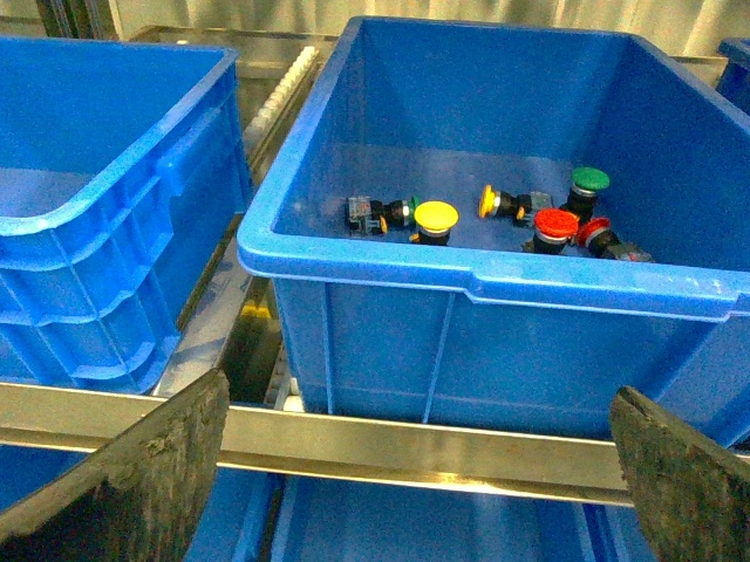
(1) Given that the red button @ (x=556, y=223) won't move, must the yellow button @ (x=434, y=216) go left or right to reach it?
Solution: right
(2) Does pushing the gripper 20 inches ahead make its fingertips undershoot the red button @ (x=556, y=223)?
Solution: no
